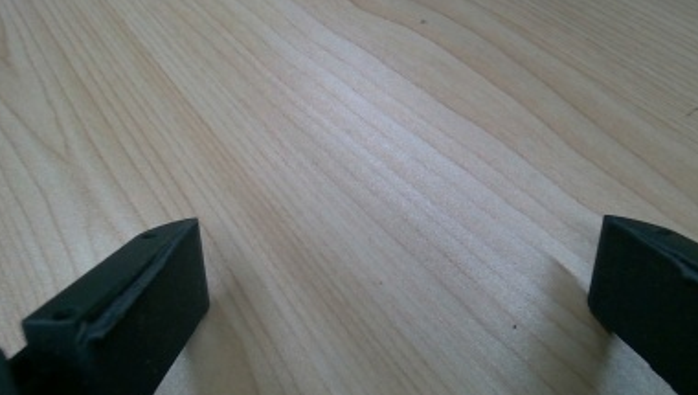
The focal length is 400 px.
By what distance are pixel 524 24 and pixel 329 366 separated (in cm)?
12.3

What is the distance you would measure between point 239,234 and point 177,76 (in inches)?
2.26

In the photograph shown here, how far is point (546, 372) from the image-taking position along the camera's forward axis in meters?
0.084

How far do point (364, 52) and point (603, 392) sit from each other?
0.359 ft

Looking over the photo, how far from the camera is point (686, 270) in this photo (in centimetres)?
5.9

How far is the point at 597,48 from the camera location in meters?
0.127

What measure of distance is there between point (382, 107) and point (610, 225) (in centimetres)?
6.6

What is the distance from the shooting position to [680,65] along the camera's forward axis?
4.89 inches

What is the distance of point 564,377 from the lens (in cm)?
8.3

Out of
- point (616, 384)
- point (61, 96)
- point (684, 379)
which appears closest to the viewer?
point (684, 379)

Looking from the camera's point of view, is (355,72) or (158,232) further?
(355,72)

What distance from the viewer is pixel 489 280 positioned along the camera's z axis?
0.093 metres

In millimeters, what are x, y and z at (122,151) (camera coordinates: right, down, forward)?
(-62, -13, 110)

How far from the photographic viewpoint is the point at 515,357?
8.5 cm

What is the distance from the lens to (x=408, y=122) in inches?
4.48

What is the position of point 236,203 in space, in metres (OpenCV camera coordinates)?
(-0.029, 0.001, 0.103)

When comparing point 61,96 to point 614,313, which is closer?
point 614,313

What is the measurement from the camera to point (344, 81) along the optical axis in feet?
0.397

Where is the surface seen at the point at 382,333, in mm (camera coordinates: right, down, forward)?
(8, 30, 88)

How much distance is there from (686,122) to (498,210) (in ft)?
0.220

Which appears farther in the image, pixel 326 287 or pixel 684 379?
pixel 326 287

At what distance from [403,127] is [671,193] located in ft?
0.241

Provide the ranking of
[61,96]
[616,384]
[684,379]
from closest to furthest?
[684,379]
[616,384]
[61,96]
